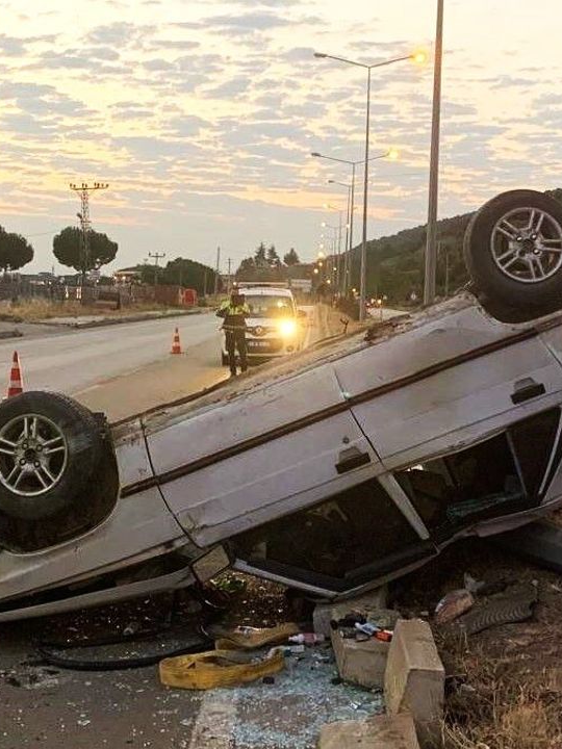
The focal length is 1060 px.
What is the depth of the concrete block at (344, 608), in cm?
496.9
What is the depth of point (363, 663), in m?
4.39
